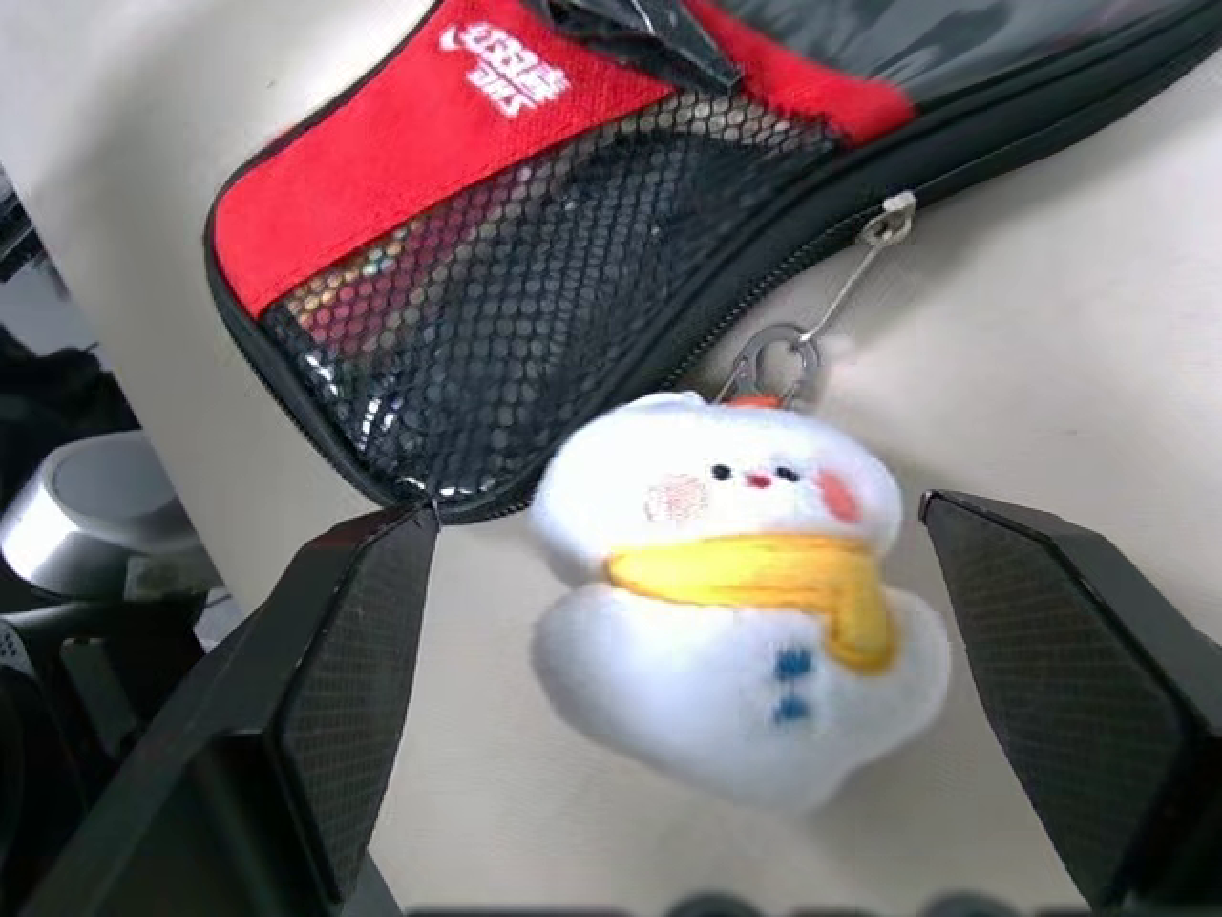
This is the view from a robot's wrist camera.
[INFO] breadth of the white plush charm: 50 mm
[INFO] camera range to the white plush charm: 80 mm
